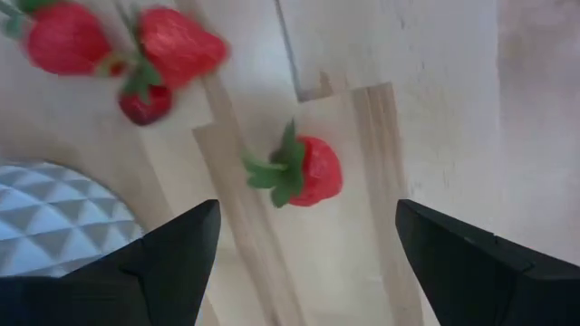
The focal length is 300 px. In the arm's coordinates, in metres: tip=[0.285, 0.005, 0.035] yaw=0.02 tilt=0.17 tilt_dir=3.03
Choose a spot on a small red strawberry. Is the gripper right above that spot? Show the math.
Small red strawberry: pixel (67, 45)
Spot straight below the gripper: (321, 189)
Gap right in the image ≈ -0.108 m
Gap up in the image ≈ 0.059 m
Image right, in the arm's axes = (cos(yaw), sin(yaw)) = (cos(0.02), sin(0.02)) = (1.000, 0.020)
Image up, in the arm's axes = (-sin(yaw), cos(yaw)) = (-0.020, 1.000)
Move = gap right × image right + gap up × image up = -0.108 × (1.000, 0.020) + 0.059 × (-0.020, 1.000) = (-0.109, 0.057) m
Goal = tip + move = (0.285, 0.005) + (-0.109, 0.057) = (0.176, 0.062) m
Distance to move = √((-0.109)² + 0.057²) = 0.123 m
Lined up (within 0.02 m)? 0.123 ≥ 0.02, so no
